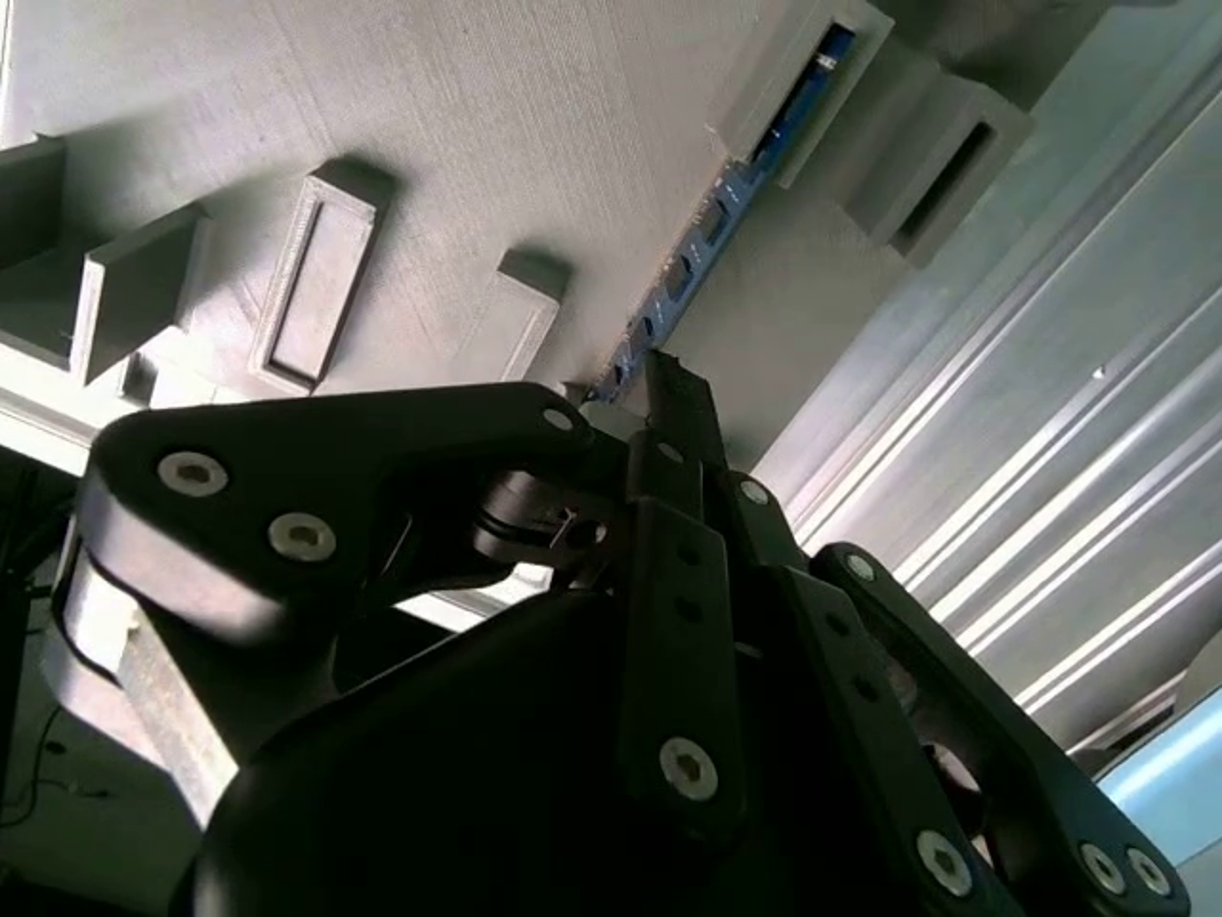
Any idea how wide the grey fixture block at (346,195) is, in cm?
1.9 cm

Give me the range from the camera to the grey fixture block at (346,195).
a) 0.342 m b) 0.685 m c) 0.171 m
c

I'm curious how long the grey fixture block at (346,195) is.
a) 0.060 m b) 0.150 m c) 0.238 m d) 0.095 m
a

